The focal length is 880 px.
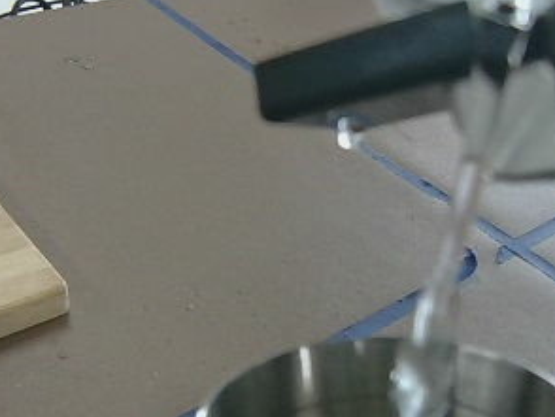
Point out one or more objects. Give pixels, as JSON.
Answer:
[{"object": "thin stream", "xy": [454, 259]}]

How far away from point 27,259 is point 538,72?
0.36 m

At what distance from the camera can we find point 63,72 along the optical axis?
0.61m

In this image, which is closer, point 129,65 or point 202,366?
point 202,366

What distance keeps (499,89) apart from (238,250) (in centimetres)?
37.3

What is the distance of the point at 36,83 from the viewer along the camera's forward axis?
0.60 metres

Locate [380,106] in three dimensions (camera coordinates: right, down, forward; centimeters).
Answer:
(1.4, -1.3, 11.6)

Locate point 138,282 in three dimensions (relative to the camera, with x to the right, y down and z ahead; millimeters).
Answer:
(-69, 37, 442)

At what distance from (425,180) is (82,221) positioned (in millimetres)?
215

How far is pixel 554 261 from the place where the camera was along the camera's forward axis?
0.50 metres

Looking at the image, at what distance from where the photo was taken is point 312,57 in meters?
0.12

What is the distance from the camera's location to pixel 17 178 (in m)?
0.50

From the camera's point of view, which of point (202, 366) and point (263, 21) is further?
point (263, 21)

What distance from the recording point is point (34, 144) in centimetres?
53.5

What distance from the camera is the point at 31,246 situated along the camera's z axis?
42.9cm

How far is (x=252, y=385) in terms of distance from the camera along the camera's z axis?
0.21m

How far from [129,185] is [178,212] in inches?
1.45

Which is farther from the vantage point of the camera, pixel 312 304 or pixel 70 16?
pixel 70 16
